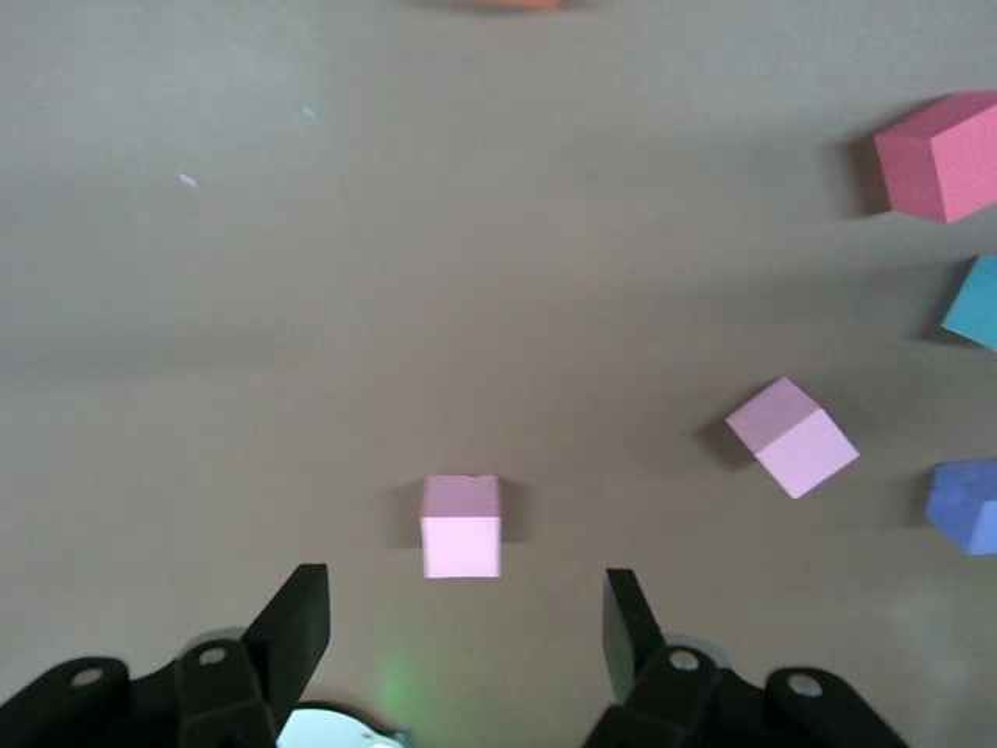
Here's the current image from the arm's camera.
> From the camera's view, the space between the pink cube @ (461,513) and the light pink block @ (781,424) lies on which side of the light pink block @ (781,424), right or left?
Left
> If a detector's box slid from the light pink block @ (781,424) onto the pink cube @ (461,513) by mistake, did it slide right or left?
Left
